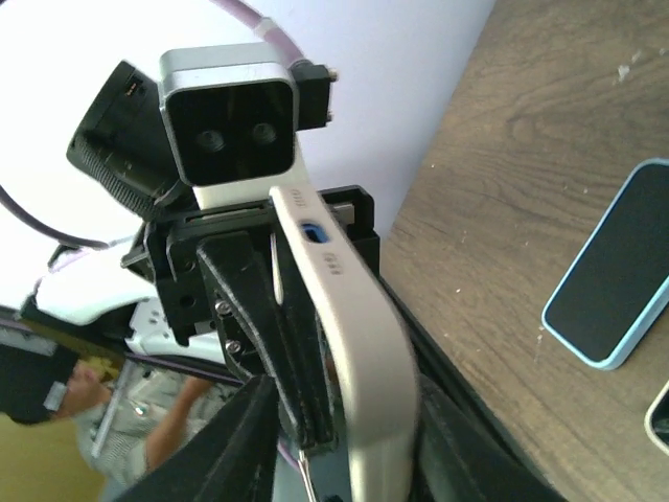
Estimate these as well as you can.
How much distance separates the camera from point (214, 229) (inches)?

6.2 in

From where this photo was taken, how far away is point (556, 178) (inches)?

15.8 in

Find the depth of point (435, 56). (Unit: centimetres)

73.8 cm

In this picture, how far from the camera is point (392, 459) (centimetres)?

6.7 cm

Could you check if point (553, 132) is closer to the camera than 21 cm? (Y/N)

N

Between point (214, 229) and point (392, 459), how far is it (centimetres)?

11.5 cm

